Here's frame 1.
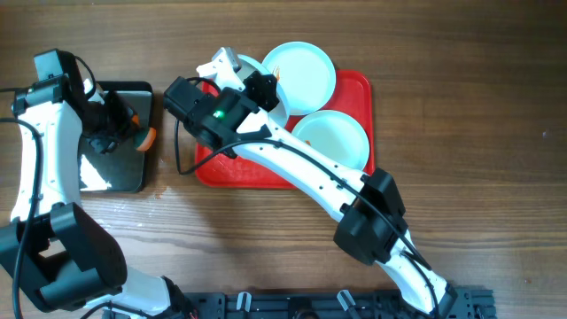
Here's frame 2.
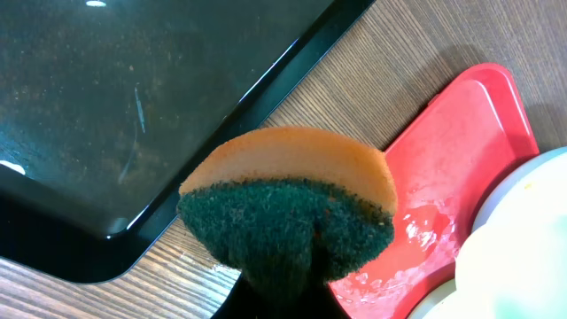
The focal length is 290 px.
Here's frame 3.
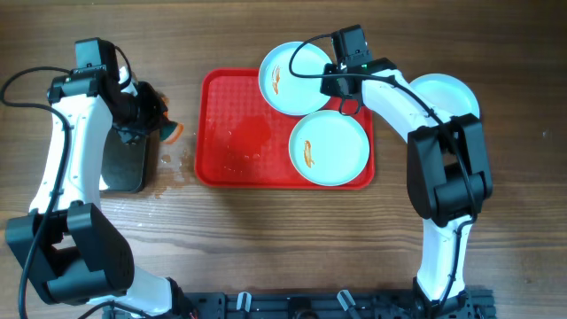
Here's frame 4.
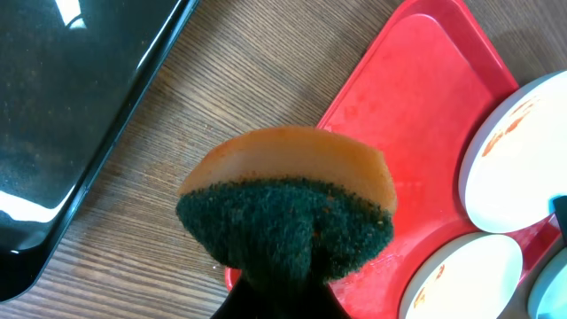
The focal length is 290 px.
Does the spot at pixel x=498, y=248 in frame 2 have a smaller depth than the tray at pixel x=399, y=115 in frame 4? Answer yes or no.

No.

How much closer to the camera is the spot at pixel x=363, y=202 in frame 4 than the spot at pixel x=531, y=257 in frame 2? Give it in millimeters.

285 millimetres.

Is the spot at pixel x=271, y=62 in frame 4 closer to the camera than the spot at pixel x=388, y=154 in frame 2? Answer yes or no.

Yes.

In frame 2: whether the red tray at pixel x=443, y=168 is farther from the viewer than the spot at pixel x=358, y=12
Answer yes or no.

Yes.

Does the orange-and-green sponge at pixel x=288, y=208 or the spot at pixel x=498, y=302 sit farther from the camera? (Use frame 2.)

The spot at pixel x=498, y=302.

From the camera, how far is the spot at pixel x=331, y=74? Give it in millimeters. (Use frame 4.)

About 218 millimetres.

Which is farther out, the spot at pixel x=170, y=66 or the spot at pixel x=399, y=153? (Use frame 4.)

The spot at pixel x=399, y=153.

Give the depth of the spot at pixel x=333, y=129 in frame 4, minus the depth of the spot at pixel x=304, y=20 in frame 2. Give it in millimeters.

41 millimetres.

